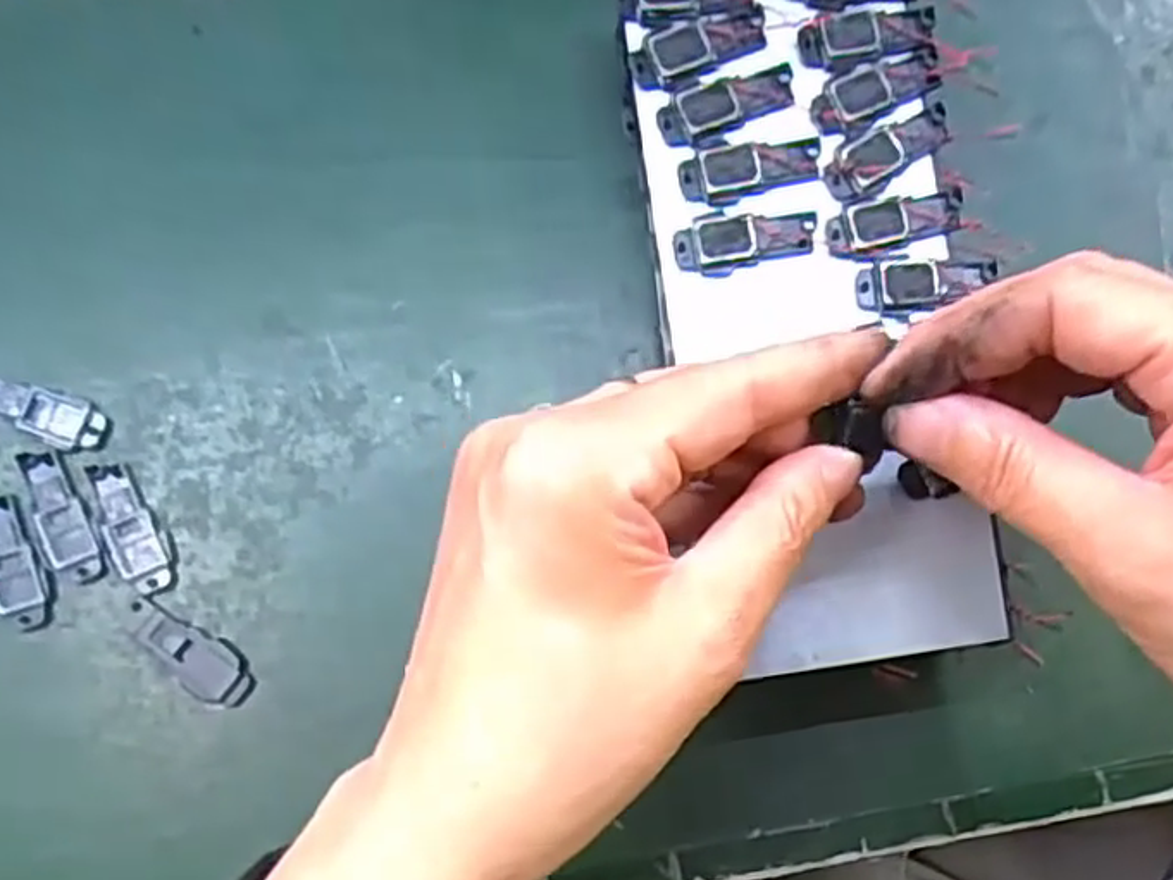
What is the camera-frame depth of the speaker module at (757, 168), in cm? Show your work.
Opposite edges: (679, 183), (819, 152)
Real size across the line of sight ≈ 4.0 cm
Size in the image = √((819 - 679)² + (183 - 152)²) = 143 px
Focal length ≈ 1060 px
Distance from the camera = focal length · real size / size in the image = 1060 · 4.0 / 143 = 29.7 cm
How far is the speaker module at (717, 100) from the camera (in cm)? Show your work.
Opposite edges: (659, 128), (791, 82)
Real size across the line of sight ≈ 3.9 cm
Size in the image = √((791 - 659)² + (128 - 82)²) = 140 px
Distance from the camera = focal length · real size / size in the image = 1060 · 3.9 / 140 = 29.5 cm
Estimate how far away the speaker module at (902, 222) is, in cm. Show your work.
Opposite edges: (825, 238), (960, 209)
Real size across the line of sight ≈ 3.8 cm
Size in the image = √((960 - 825)² + (238 - 209)²) = 138 px
Distance from the camera = focal length · real size / size in the image = 1060 · 3.8 / 138 = 29.2 cm
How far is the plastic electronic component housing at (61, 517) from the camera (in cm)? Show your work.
Opposite edges: (26, 452), (85, 584)
Real size across the line of sight ≈ 4.1 cm
Size in the image = √((85 - 26)² + (584 - 452)²) = 145 px
Distance from the camera = focal length · real size / size in the image = 1060 · 4.1 / 145 = 30.0 cm
